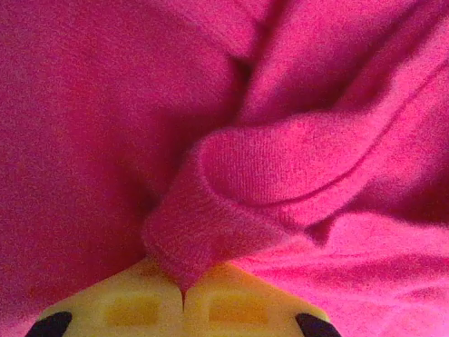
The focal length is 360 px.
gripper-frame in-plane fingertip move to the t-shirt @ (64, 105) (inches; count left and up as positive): [1.0, 1.8]
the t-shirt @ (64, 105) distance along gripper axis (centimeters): 0.5
